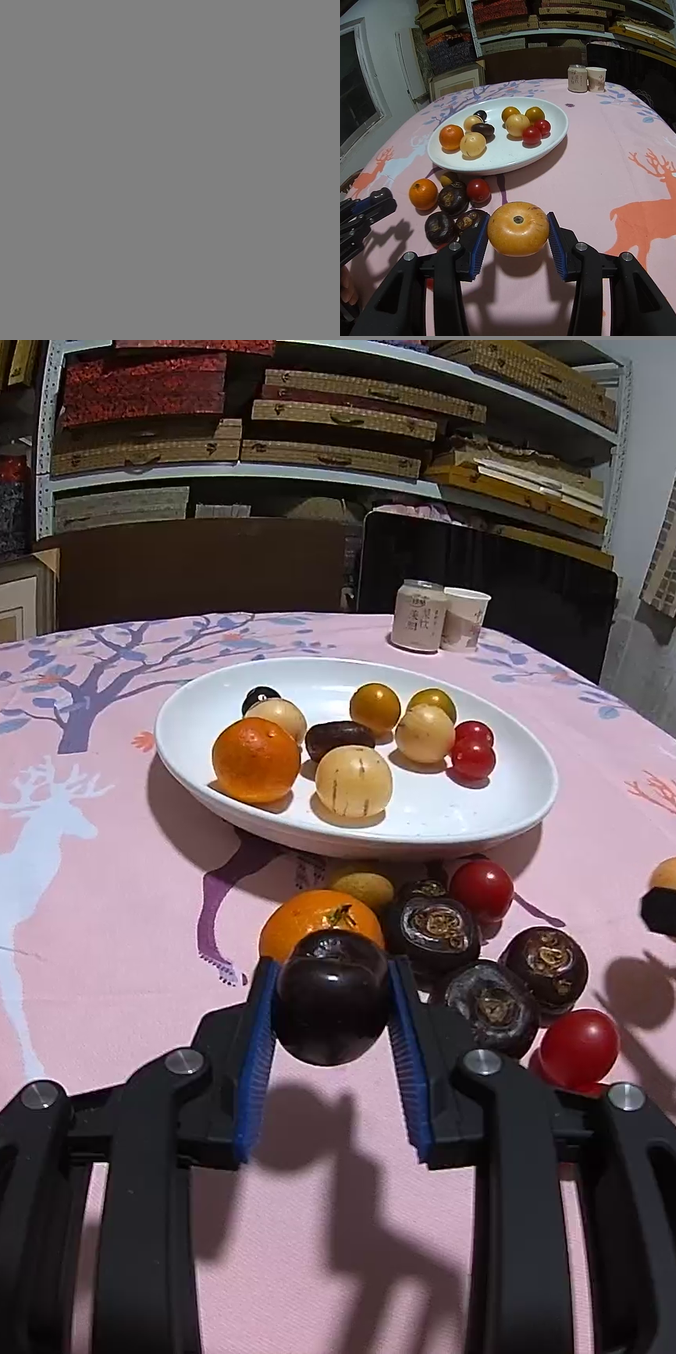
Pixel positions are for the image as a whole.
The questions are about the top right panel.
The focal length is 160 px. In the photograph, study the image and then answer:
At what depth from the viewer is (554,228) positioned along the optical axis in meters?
0.092

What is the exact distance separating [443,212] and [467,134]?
0.131m

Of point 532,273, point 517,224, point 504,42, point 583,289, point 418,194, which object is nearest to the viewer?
point 583,289

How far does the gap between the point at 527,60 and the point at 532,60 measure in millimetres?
43

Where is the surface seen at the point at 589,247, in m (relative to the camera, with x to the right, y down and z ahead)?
(0.042, 0.041, 0.067)

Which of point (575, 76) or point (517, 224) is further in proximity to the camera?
point (575, 76)

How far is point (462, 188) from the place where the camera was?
19.6 centimetres

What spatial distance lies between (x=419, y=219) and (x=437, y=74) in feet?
5.840

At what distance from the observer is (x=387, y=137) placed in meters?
1.116

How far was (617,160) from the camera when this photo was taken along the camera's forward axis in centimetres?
20.3

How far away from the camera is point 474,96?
56.3 centimetres

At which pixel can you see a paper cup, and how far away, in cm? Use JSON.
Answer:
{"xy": [596, 79], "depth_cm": 39.7}

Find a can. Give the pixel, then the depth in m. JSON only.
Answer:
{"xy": [576, 79], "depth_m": 0.411}

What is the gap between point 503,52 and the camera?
43.60 inches

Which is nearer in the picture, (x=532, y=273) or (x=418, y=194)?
(x=532, y=273)

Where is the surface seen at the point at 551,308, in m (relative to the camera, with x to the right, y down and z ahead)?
(0.035, 0.122, 0.093)

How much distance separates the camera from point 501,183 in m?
0.214

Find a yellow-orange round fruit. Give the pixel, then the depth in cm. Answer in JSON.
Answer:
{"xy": [518, 228], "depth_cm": 9.6}

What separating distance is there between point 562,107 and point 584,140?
0.150 m

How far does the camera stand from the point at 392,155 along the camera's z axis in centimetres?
34.5
